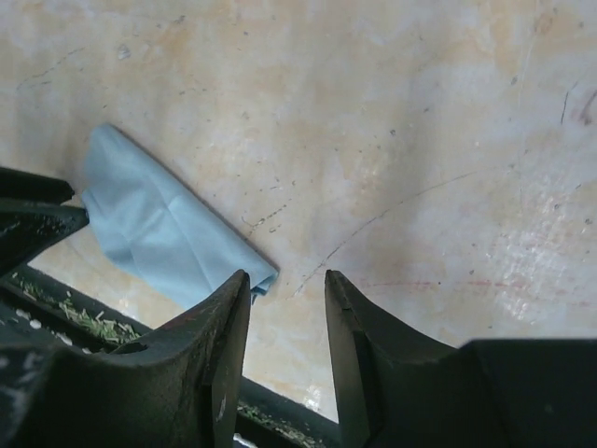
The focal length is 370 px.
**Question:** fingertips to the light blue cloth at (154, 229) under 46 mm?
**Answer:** no

